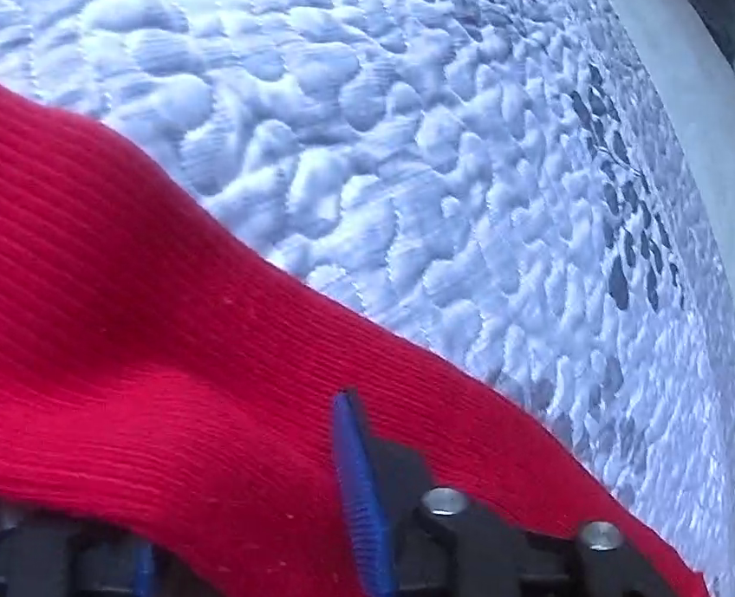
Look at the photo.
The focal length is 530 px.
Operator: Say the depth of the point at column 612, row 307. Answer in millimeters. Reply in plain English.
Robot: From the lens, the point at column 612, row 307 is about 268mm away.
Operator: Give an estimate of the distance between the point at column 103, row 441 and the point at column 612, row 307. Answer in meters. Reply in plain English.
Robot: A string stretched from the point at column 103, row 441 to the point at column 612, row 307 would measure 0.260m.
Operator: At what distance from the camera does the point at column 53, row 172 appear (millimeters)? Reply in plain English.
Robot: The point at column 53, row 172 lies at roughly 88mm from the camera.
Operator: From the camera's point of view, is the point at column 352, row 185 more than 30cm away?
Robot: No
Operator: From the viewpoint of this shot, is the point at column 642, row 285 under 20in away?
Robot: Yes
